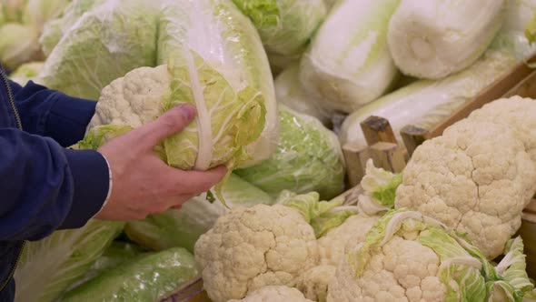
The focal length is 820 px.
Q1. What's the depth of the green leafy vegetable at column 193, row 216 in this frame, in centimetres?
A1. 126.4 cm

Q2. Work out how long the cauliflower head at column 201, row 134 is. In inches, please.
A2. 7.4 in

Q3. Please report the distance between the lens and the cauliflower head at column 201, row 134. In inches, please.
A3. 36.5 in

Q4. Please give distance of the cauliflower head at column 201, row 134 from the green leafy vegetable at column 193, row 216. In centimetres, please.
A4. 35.9 cm

